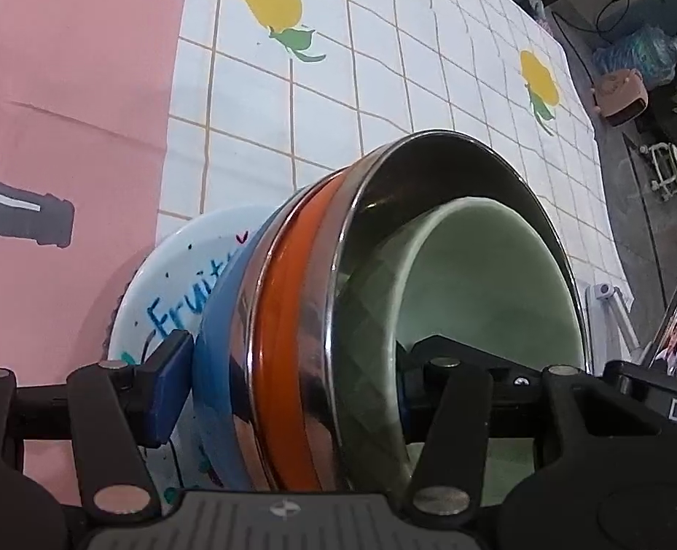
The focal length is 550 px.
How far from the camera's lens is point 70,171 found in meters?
0.192

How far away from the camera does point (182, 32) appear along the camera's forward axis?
9.61 inches

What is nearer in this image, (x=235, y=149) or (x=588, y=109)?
(x=235, y=149)

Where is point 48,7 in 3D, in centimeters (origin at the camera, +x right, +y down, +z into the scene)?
(-12.9, -11.8, 19.7)

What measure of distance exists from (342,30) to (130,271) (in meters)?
0.222

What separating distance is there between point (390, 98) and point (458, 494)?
1.027 feet

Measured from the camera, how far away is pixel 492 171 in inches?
6.57

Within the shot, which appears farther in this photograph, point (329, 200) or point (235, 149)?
point (235, 149)

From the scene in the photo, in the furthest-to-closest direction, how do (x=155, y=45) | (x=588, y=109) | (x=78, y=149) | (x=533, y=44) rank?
(x=588, y=109), (x=533, y=44), (x=155, y=45), (x=78, y=149)

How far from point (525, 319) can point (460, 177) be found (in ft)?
0.169

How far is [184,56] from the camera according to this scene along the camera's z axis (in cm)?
24.2

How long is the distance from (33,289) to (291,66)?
0.189 m

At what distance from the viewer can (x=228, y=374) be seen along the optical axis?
0.392ft

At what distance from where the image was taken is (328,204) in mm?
126

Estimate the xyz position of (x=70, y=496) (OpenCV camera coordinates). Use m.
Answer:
(-0.092, 0.082, 0.165)

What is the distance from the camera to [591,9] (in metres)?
2.026

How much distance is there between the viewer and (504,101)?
46.2cm

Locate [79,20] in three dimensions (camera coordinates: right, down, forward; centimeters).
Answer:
(-11.6, -11.3, 20.6)

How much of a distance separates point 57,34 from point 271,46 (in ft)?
0.404

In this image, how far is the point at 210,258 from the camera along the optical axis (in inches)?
7.79

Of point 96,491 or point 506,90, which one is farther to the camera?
point 506,90

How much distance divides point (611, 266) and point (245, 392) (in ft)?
1.748

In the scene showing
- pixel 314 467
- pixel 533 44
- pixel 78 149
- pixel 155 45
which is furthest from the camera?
pixel 533 44
